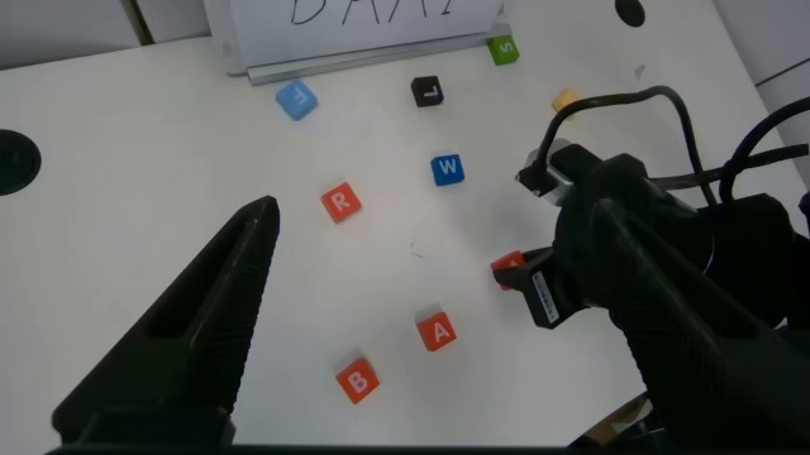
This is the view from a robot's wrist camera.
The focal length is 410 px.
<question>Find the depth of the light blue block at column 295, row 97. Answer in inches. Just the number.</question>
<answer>16.2</answer>
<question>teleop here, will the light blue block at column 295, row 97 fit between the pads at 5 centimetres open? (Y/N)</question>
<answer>Y</answer>
